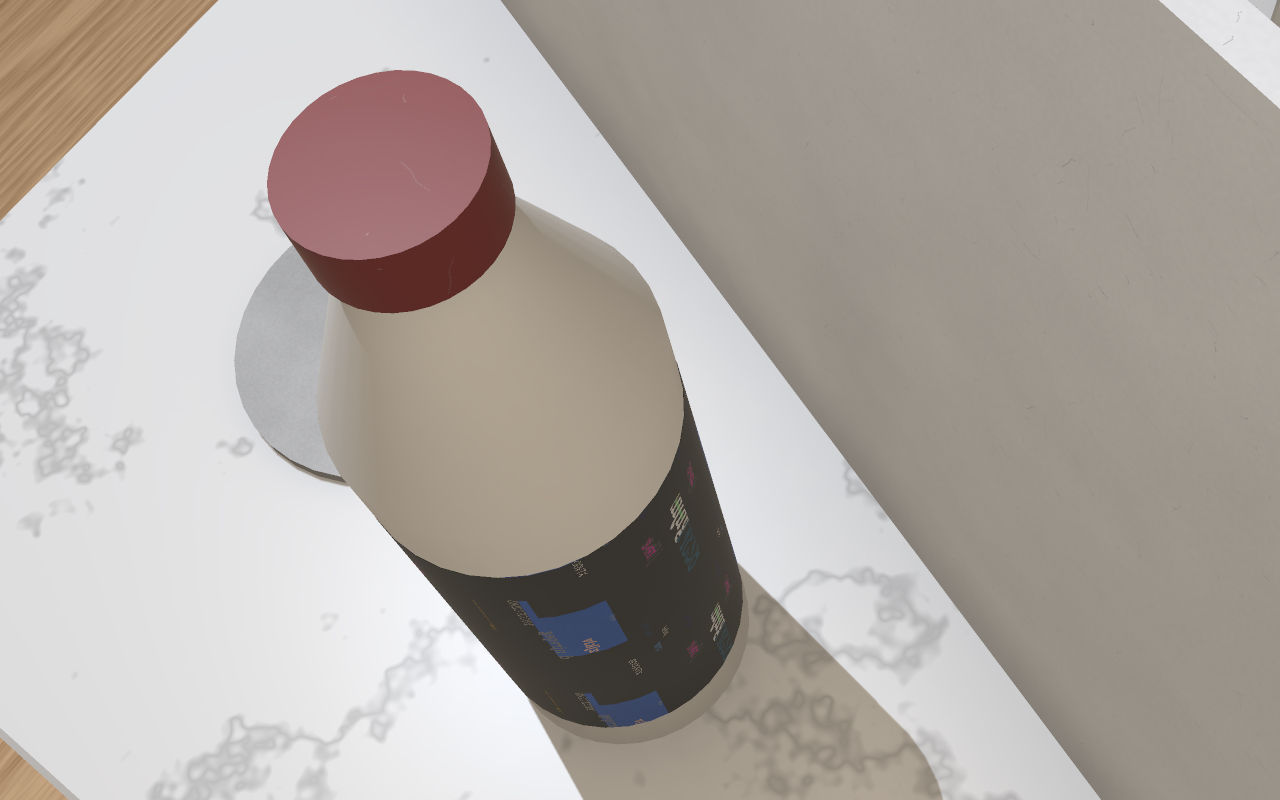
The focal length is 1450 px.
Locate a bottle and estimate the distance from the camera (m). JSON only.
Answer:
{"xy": [511, 411], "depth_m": 0.209}

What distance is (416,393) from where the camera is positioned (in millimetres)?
206

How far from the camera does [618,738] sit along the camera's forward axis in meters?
0.329

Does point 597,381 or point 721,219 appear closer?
point 597,381

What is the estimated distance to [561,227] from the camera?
0.220 metres

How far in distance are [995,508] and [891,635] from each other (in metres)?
0.078

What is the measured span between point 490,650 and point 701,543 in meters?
0.052

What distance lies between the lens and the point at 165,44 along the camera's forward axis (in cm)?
156.2

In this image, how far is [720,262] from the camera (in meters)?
0.364

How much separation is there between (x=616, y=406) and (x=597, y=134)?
21.2 cm

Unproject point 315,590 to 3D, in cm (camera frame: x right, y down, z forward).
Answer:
(-8.2, 4.8, 36.5)

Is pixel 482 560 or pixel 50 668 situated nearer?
pixel 482 560

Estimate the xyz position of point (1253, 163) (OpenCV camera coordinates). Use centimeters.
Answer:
(5.6, -2.2, 13.3)

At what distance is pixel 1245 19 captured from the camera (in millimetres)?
130

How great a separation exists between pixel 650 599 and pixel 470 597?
0.034 meters

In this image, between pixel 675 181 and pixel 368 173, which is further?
pixel 675 181

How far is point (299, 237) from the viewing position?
0.183 meters

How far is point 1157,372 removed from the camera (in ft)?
0.571
